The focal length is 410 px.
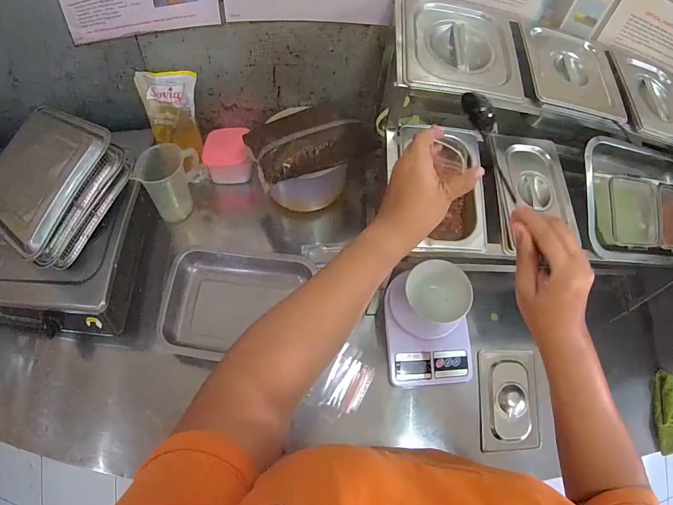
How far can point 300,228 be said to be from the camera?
0.872 m

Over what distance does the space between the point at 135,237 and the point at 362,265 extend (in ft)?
1.600

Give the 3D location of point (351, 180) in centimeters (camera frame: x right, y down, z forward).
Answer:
(2.7, -14.4, 80.1)

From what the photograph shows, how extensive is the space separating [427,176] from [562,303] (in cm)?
18.9

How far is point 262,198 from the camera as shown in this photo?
2.829 ft

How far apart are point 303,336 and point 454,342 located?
358 mm

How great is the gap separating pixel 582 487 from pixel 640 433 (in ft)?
1.629

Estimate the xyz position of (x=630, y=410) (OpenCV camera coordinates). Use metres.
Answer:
(0.626, 0.342, 0.655)

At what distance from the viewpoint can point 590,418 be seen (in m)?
0.305

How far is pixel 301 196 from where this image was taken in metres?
0.784

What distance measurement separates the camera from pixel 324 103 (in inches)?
28.89

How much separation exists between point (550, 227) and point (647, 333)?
647mm

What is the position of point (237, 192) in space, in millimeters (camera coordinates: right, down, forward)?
(-213, -128, 841)

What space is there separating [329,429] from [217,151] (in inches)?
21.50

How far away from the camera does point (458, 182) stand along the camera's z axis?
404 mm

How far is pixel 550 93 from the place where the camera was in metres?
0.472

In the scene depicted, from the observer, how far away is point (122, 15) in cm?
52.1

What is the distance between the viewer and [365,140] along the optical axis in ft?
2.447
